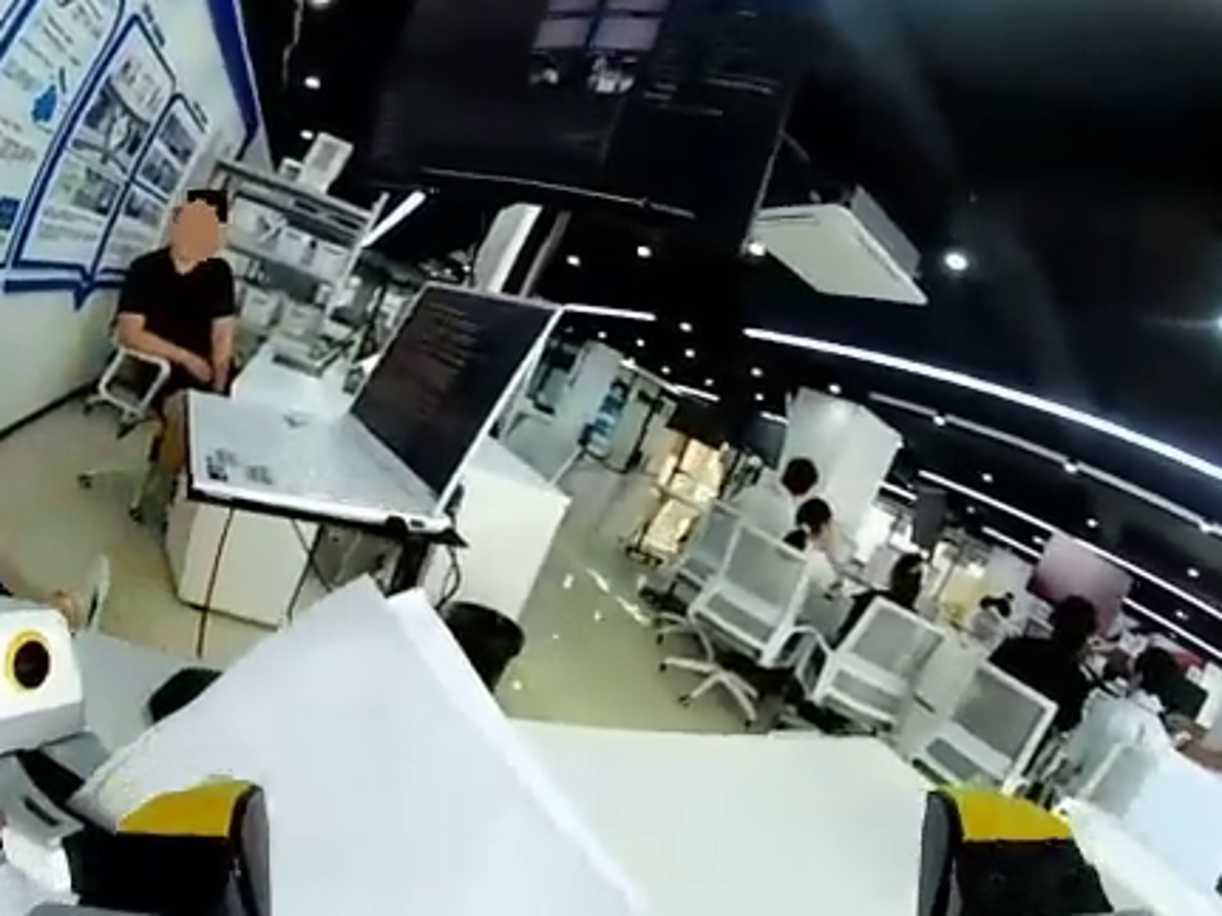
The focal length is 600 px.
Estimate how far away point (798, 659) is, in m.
2.785
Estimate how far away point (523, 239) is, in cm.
318.6
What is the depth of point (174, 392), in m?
1.840
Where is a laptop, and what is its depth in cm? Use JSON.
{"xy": [381, 463], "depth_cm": 65.1}
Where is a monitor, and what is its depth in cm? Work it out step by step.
Location: (452, 370)
Edges: (396, 454), (497, 297)
Size in the image = sqrt((497 - 396)^2 + (454 - 297)^2) = 187 px
Physical size: about 21.3 cm
Distance from the camera = focal length * physical size / size in the image = 600 * 21.3 / 187 = 68.3 cm
